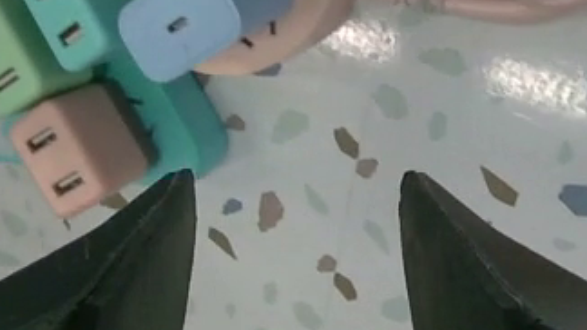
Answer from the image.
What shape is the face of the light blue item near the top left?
A square with rounded corners
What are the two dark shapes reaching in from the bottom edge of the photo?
The gripper's fingers
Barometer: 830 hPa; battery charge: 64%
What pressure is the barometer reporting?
The barometer is reporting 830 hPa.
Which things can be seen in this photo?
There are pastel blocks with slots like USB ports, part of a pink cord-like object, a speckled pale surface and two dark gripper fingers.
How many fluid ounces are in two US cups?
16 fluid ounces
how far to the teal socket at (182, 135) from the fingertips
Roughly 140 millimeters.
